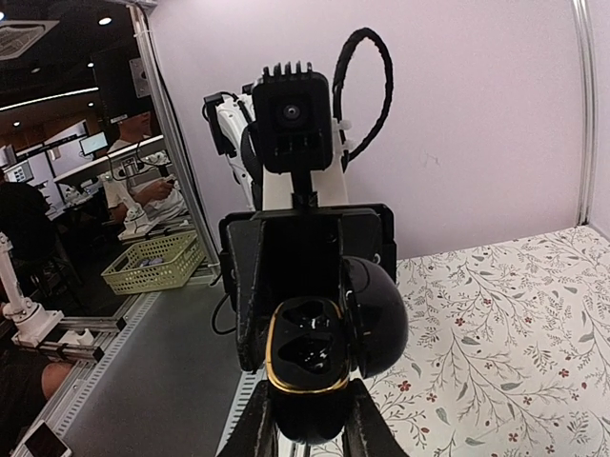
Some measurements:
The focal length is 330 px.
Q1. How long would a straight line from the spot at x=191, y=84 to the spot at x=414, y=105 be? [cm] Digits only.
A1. 50.1

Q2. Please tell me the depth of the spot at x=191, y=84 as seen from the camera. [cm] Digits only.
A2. 66.6

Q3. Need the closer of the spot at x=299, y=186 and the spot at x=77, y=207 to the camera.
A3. spot at x=299, y=186

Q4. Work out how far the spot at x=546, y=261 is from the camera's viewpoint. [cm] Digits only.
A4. 56.7

